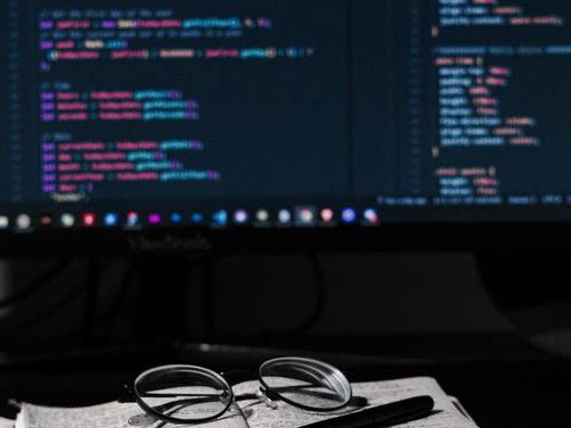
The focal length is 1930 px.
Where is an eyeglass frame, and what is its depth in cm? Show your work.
Location: (236, 400)
Endpoints: (122, 394), (352, 385)
Size in the image = √((352 - 122)² + (394 - 385)²) = 230 px
True size ≈ 13.5 cm
Depth = focal length × true size / size in the image = 1930 × 13.5 / 230 = 113.3 cm
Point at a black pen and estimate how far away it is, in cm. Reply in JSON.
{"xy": [357, 422], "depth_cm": 105.7}
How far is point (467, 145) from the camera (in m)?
1.294
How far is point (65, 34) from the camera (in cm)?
127.3
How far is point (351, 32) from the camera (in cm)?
128.8
